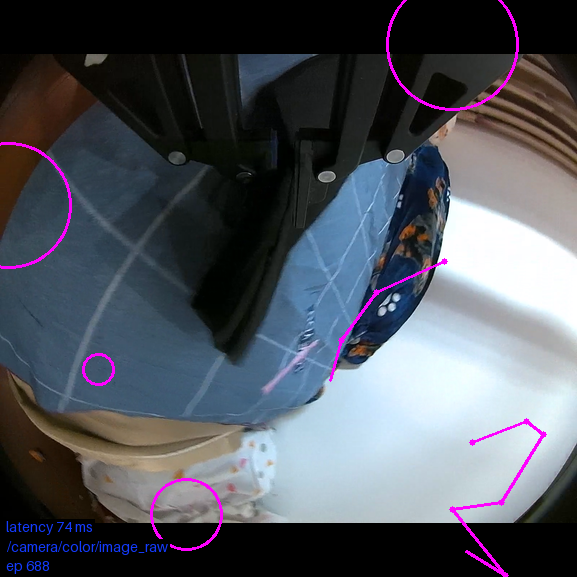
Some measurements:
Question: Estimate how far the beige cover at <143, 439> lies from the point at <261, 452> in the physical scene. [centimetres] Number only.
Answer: 42.2

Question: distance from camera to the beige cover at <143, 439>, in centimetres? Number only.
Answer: 18.8

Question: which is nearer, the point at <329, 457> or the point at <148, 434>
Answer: point at <148, 434>

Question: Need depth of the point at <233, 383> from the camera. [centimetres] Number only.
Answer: 23.0

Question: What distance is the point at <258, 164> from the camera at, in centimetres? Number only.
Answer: 7.3

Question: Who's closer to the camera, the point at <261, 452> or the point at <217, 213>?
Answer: point at <217, 213>

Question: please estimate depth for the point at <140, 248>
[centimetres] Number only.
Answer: 11.4

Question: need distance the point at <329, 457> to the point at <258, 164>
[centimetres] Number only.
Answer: 70.4

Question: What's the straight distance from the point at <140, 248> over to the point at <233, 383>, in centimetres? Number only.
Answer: 18.4

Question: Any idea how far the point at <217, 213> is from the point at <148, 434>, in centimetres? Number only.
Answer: 29.3

